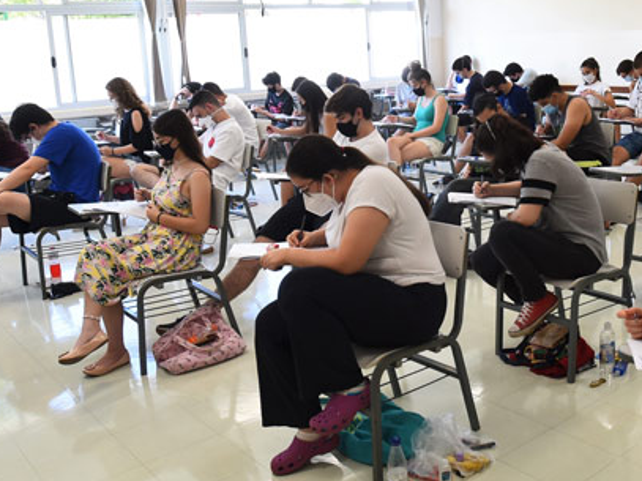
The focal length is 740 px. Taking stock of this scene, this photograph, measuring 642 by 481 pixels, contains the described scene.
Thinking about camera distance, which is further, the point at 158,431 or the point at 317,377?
the point at 158,431

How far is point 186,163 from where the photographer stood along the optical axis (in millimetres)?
3593

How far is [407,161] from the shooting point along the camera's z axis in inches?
217

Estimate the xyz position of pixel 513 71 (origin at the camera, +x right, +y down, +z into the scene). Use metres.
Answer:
(2.31, -2.02, 8.51)

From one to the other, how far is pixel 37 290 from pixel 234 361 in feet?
6.46

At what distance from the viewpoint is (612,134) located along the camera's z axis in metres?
5.27

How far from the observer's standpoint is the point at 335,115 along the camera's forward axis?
4.49 meters

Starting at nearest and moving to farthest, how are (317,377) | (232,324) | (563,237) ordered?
(317,377) < (563,237) < (232,324)

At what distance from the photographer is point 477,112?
4821 millimetres

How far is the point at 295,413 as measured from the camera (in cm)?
268

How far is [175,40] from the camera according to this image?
9898mm

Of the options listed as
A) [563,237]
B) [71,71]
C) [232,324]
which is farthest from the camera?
[71,71]

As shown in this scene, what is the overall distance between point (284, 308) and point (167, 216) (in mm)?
1179

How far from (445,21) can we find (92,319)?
9.59 m

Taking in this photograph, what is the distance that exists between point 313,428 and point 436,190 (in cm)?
450

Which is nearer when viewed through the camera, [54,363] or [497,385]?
[497,385]

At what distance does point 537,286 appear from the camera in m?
3.21

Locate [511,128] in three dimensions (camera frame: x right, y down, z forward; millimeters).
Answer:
(857, -501, 3201)

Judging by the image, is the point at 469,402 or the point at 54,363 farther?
the point at 54,363

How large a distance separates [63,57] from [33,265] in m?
4.51

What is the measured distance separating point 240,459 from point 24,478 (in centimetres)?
77

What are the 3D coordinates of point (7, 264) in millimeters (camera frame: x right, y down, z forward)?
(-2230, 146, 5863)

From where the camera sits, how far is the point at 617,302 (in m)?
3.52
